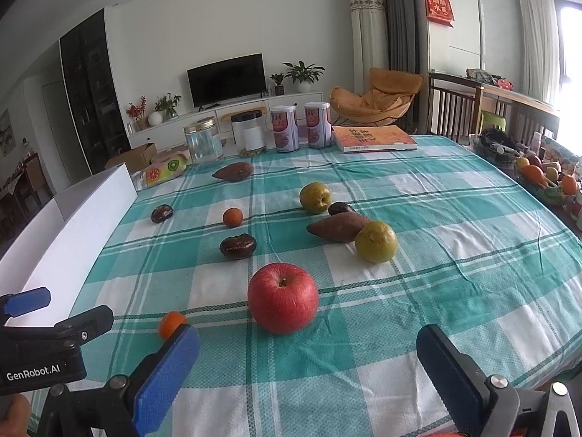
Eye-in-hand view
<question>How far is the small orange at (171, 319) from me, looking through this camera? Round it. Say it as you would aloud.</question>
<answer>nine inches</answer>
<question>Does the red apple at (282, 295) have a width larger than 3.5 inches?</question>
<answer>no</answer>
